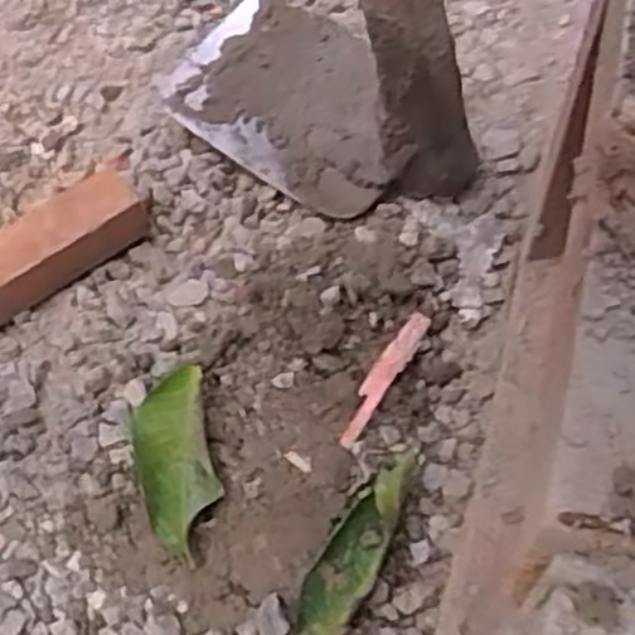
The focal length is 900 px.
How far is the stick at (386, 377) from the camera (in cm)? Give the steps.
Edge pixels: (425, 315), (339, 442)
Physical size ≈ 11.0 cm
Size in the image = √((425 − 339)² + (442 − 315)²) = 153 px
Distance from the camera = focal length × physical size / size in the image = 900 × 11.0 / 153 = 64.7 cm
